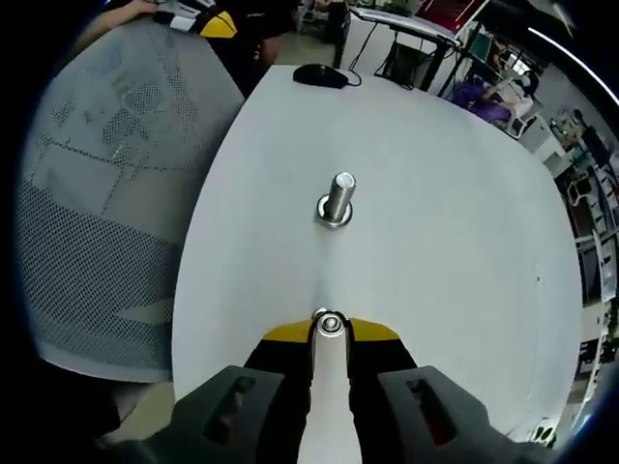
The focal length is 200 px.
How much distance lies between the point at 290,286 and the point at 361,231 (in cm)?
9.5

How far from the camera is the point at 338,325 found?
0.392 feet

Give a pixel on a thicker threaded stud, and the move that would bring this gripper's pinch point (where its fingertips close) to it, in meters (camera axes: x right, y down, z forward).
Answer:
(338,196), offset (0.002, -0.085, 0.044)

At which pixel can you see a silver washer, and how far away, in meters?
(331, 325), 0.120 meters

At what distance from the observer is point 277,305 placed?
180 millimetres

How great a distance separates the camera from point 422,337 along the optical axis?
18.0cm

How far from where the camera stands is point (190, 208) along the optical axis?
240 mm

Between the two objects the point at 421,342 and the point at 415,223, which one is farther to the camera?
the point at 415,223

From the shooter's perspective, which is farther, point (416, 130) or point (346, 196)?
point (416, 130)

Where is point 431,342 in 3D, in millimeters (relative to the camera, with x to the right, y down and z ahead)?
(122, 123, 178)

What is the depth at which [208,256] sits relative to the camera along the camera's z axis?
18.9 cm

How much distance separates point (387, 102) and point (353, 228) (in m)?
0.297

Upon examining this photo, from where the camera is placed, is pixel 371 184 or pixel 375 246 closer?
pixel 375 246

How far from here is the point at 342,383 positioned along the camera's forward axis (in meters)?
0.157

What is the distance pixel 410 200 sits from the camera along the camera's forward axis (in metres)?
0.243

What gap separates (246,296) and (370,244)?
0.139 m

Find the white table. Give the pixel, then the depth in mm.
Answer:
(455, 222), 240 mm

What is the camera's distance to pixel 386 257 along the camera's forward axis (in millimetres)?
210

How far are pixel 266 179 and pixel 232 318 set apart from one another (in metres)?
0.160

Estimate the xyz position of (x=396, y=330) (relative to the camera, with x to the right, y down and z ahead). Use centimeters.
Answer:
(7.6, 10.1, 18.1)
